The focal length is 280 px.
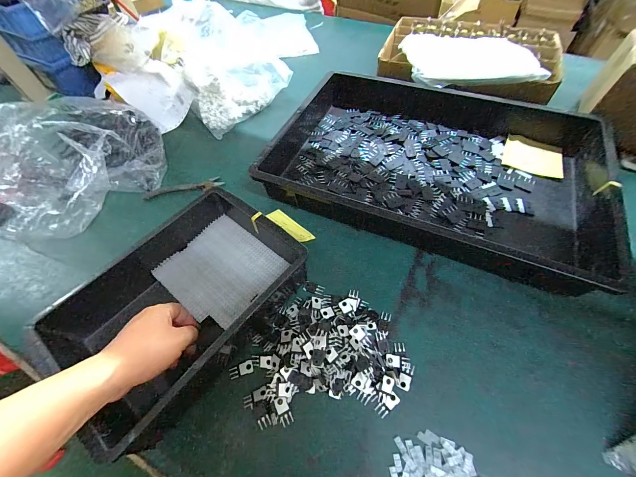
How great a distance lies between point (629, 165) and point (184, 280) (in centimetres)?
86.6

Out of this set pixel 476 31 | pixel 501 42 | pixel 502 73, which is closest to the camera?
pixel 502 73

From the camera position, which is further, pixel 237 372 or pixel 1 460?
pixel 237 372

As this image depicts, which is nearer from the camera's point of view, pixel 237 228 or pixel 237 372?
pixel 237 372

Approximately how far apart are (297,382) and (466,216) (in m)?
0.376

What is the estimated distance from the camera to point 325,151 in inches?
23.28

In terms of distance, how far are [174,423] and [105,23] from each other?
851 mm

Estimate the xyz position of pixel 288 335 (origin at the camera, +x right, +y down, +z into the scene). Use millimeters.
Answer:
(-39, 127, 373)

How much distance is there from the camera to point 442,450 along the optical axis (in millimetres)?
320

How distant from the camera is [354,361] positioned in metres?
0.347

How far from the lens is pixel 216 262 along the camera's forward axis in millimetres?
432

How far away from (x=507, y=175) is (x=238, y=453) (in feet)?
2.022

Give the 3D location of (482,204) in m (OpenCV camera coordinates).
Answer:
(0.290, -0.061, 0.490)

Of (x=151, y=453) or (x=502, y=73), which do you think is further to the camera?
(x=502, y=73)

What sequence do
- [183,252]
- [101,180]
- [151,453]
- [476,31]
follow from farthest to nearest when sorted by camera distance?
[476,31] → [101,180] → [183,252] → [151,453]

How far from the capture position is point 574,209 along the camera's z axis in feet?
1.543

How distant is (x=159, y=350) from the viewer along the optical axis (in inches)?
12.09

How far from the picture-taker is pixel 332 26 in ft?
3.249

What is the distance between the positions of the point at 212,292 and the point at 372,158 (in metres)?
0.384

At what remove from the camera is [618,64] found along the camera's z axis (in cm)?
54.4

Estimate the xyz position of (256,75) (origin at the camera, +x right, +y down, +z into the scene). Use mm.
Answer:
(-153, -408, 700)

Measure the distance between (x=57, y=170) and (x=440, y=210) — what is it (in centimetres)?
63.9

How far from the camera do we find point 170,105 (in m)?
0.691
